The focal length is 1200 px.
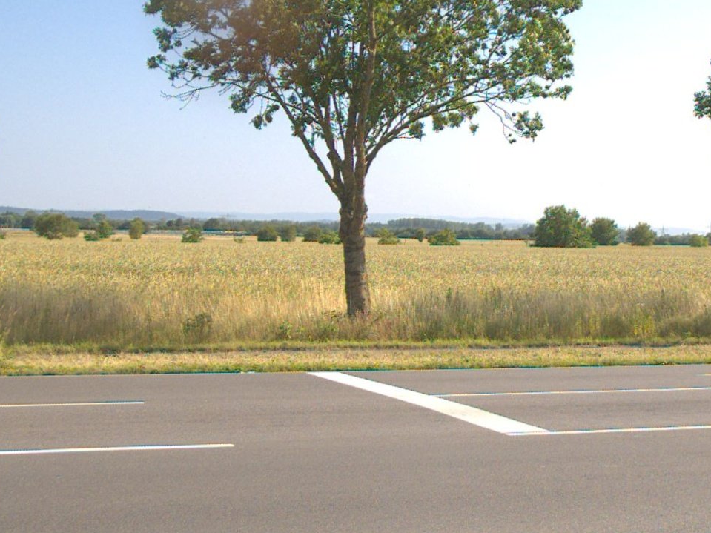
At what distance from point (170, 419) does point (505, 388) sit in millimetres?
4859

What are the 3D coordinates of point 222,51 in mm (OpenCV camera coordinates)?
(-3387, -5234, 30867)

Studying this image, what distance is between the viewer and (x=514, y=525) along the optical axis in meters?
6.97

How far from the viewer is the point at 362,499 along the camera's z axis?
777 cm

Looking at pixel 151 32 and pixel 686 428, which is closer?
pixel 686 428

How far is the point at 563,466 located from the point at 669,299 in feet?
88.9

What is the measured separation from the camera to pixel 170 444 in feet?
33.2

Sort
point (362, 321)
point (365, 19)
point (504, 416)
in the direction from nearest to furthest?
point (504, 416) < point (365, 19) < point (362, 321)

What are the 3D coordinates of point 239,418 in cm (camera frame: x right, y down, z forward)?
(-113, 142, 1182)

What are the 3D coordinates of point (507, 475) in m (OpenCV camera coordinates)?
(1.11, 1.45, 8.69)

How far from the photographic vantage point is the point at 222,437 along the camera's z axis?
1050 cm

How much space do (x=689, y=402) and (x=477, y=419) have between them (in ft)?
10.0

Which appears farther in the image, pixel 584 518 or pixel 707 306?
pixel 707 306

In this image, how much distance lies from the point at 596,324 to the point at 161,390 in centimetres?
1693

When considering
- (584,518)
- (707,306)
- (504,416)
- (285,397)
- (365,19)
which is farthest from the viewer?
(707,306)

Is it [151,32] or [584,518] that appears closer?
[584,518]

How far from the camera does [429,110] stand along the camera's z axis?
27.1 m

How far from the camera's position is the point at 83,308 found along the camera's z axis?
91.3 feet

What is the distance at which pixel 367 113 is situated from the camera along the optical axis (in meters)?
26.4

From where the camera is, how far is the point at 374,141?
89.9 feet

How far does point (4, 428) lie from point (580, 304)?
68.2 ft

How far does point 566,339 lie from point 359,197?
230 inches

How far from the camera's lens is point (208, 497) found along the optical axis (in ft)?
25.5
